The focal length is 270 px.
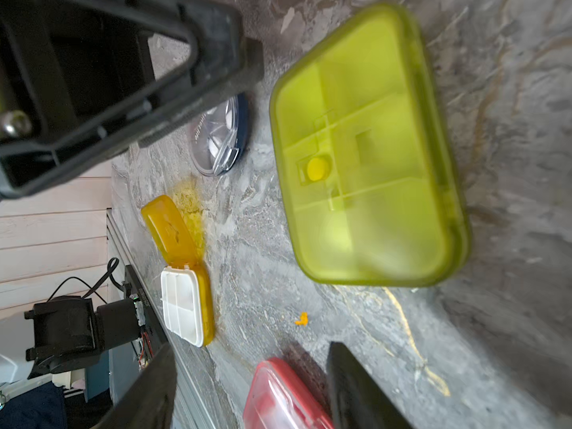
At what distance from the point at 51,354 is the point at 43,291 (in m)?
0.397

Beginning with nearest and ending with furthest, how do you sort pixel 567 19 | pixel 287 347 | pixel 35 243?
pixel 567 19
pixel 287 347
pixel 35 243

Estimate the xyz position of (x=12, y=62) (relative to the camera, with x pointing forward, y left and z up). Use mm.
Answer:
(61, 72, 37)

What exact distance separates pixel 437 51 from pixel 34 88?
5.18 inches

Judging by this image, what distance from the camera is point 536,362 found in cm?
9.6

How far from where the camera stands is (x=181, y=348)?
1.049ft

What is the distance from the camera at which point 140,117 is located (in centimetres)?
7.4

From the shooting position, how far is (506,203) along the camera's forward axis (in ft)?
0.316

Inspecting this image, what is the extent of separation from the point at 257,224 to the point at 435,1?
0.141 m

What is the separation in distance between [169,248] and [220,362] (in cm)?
11.6

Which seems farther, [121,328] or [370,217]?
[121,328]

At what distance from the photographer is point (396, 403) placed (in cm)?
13.0

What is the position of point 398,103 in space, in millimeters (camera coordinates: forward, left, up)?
(95, -37, 36)

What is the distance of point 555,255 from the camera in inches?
3.55

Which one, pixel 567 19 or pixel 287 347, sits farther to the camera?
pixel 287 347

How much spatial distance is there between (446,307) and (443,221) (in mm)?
38

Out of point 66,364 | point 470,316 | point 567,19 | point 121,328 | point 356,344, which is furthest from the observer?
point 121,328

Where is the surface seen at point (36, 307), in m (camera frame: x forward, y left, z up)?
(0.295, 0.308, -0.108)

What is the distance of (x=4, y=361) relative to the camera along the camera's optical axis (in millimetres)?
257

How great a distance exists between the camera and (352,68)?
0.105m

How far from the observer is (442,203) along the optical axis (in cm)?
9.4

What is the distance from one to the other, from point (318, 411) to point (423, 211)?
0.393ft

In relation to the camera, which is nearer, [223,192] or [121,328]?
[223,192]
